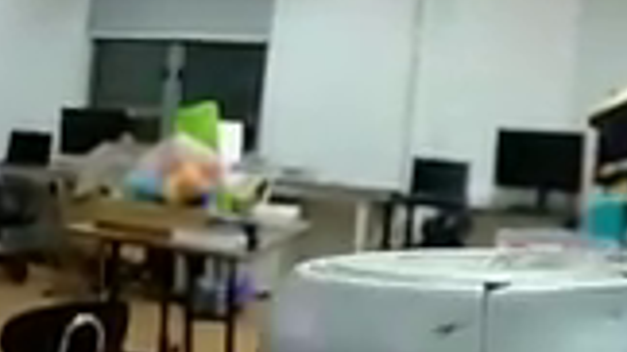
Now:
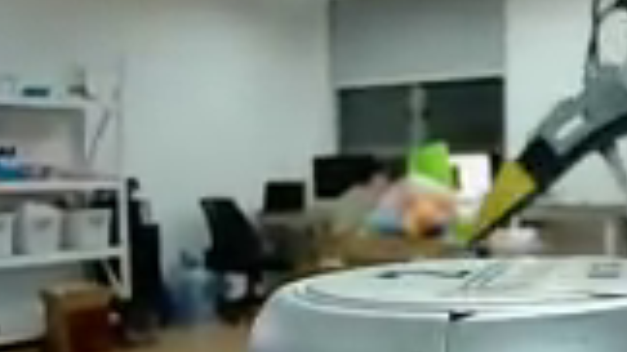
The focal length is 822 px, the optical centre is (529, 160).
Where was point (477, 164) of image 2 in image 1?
[233, 132]
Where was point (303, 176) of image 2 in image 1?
[51, 127]
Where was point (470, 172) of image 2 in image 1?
[226, 139]
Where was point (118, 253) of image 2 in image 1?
out of view
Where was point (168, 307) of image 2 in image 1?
out of view
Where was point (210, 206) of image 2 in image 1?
out of view
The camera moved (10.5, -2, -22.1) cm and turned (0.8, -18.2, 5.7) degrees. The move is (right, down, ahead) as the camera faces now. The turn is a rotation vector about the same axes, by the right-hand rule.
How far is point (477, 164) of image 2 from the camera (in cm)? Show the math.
Same point in image 1: (233, 132)
Lens distortion: too large to triangulate
Estimated depth ≈ 551.6 cm
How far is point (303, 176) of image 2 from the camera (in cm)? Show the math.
Same point in image 1: (51, 127)
Lens distortion: too large to triangulate
Estimated depth ≈ 603.6 cm
